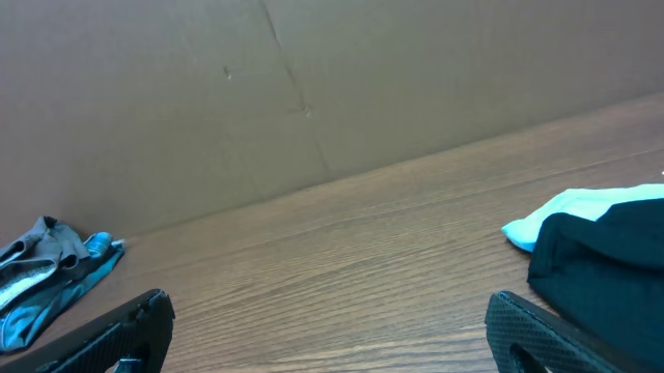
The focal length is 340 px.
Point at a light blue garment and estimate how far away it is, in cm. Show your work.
Location: (33, 312)
Edge pixels: (46, 280), (69, 305)
Size in the image = √((69 - 46)² + (305 - 280)²) = 34 px
Real size ≈ 5.5 cm
Distance from the camera = focal length × real size / size in the image = 340 × 5.5 / 34 = 55.0 cm
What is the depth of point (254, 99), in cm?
59.4
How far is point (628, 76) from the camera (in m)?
0.55
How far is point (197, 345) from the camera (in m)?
0.37
